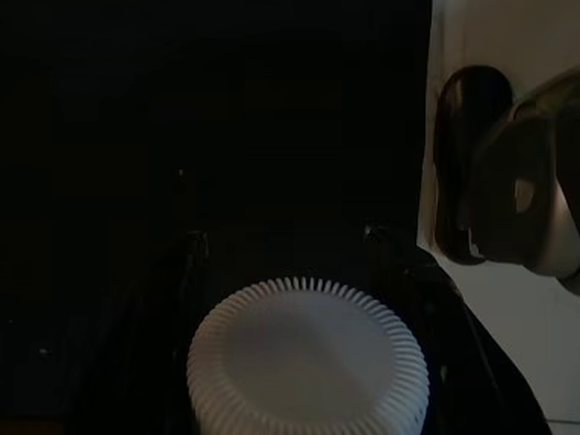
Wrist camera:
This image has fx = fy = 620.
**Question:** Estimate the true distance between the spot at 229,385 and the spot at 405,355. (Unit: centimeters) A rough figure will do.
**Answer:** Roughly 2 cm.

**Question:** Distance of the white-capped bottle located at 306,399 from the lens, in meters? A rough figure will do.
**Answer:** Roughly 0.06 m.

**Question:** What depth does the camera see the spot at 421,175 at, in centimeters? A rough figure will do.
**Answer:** Roughly 59 cm.

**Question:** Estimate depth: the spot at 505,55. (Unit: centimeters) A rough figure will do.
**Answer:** Roughly 60 cm.

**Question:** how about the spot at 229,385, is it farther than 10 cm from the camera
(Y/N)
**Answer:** N.

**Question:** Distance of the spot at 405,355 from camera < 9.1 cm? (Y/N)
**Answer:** Y.

